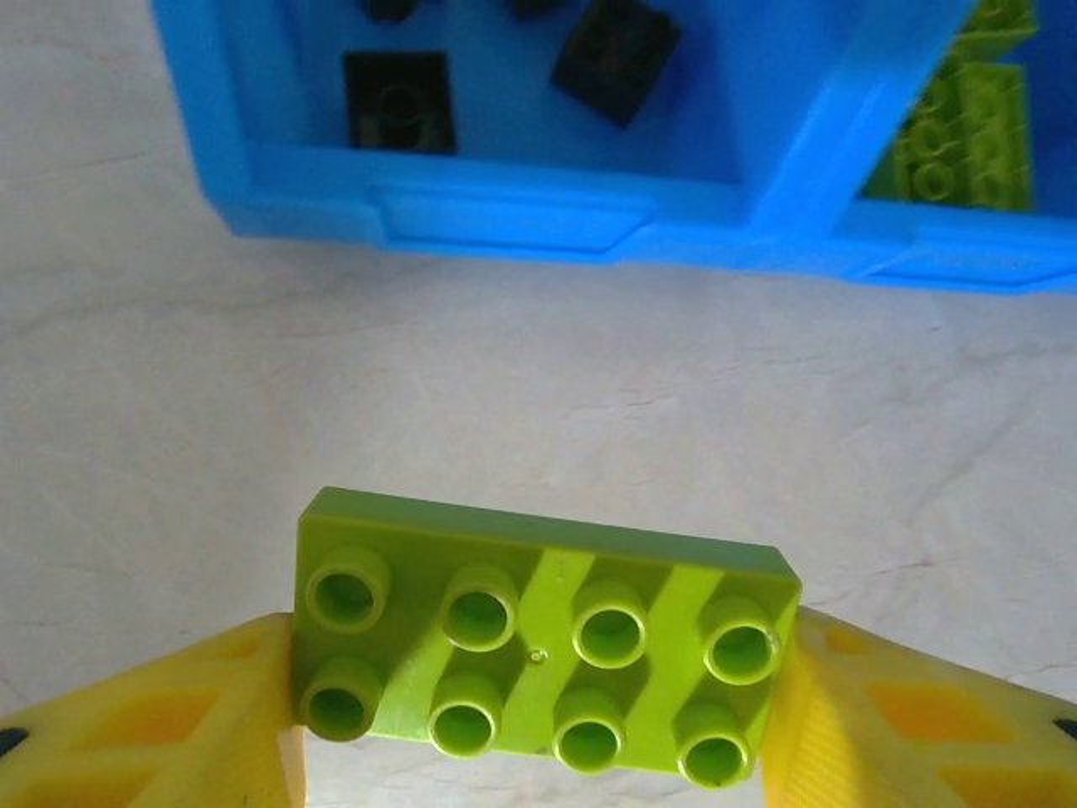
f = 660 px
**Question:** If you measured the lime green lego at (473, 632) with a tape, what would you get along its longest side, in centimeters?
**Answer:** 6.0 cm.

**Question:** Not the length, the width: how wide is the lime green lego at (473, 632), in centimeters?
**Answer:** 3.1 cm.

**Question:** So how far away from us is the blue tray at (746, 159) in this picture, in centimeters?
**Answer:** 18.2 cm.

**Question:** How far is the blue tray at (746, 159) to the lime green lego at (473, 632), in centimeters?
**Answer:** 15.4 cm.

